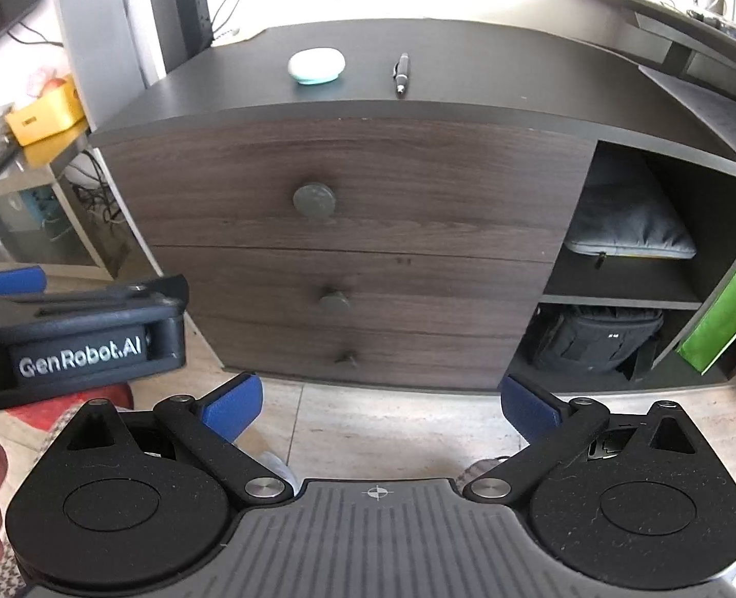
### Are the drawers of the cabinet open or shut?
They are shut.

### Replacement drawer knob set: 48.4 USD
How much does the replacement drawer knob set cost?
The replacement drawer knob set costs 48.4 USD.

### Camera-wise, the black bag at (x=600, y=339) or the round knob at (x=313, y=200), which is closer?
The closer one is the round knob.

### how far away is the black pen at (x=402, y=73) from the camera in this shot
334 millimetres.

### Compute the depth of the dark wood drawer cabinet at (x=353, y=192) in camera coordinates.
Depth: 387 millimetres.

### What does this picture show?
It shows a dark wooden cabinet with drawers and side shelves, seen from above a black and grey gripper with blue pads.

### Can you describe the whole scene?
A dark cabinet stands on a pale tiled floor, with a small rounded pale object and a pen on its top. Bags sit on the open shelves at its right side, and a yellow container is off to the left. Black gripper parts with blue pads fill the lower part of the view, and another device marked GenRobot.AI comes in from the left.

